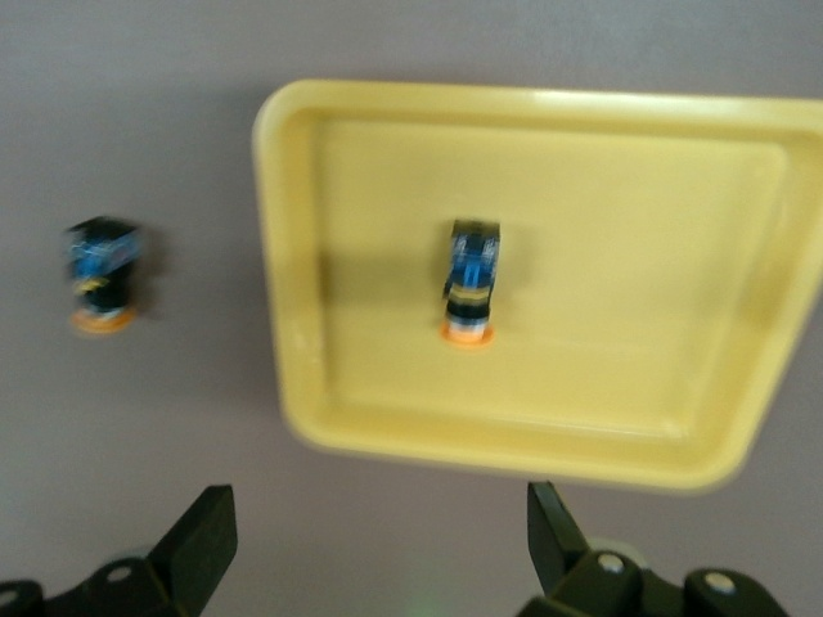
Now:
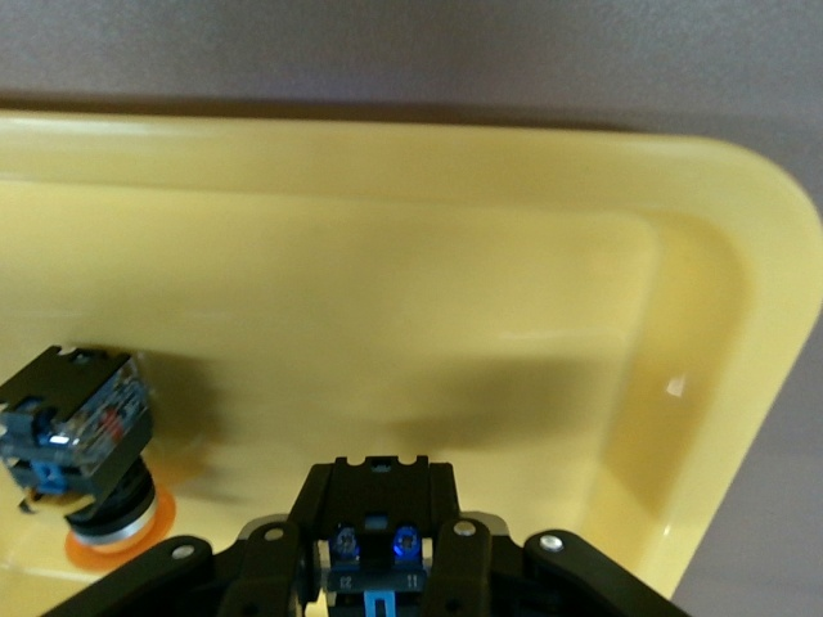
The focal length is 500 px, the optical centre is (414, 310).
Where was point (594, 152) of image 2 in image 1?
[781, 108]
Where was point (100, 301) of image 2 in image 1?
[492, 192]
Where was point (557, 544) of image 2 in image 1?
on the gripper
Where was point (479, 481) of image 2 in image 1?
[674, 304]
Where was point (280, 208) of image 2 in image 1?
[611, 142]
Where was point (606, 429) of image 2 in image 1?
[752, 265]
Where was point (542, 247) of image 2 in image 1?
[734, 161]
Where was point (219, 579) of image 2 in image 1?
on the gripper
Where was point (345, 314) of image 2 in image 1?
[627, 198]
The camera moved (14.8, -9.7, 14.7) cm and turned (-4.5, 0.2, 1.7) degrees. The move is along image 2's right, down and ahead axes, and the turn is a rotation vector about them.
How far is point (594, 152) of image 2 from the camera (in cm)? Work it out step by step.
Match in image 1: (781, 108)
Lens distortion: small
Without the rotation = (781, 108) rotated by (4.5, -0.2, -1.7) degrees = (785, 50)
Disparity in x = 785 − 594 = 191 px
Pixels from centre = 785 − 414 = 371 px
Depth = (focal length × move right − pixels from centre × move ahead) ÷ disparity = (500 × 14.8 − 371 × 14.7) ÷ 191 = (7400 − 5453.7) ÷ 191 = 1946.3 ÷ 191 = 10.2 cm
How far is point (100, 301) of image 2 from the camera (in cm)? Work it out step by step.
Match in image 1: (492, 192)
Lens distortion: small
Without the rotation = (492, 192) rotated by (4.5, -0.2, -1.7) degrees = (488, 147)
Disparity in x = 488 − 100 = 388 px
Pixels from centre = 488 − 414 = 74 px
Depth = (focal length × move right − pixels from centre × move ahead) ÷ disparity = (500 × 14.8 − 74 × 14.7) ÷ 388 = (7400 − 1087.8) ÷ 388 = 6312.2 ÷ 388 = 16.3 cm
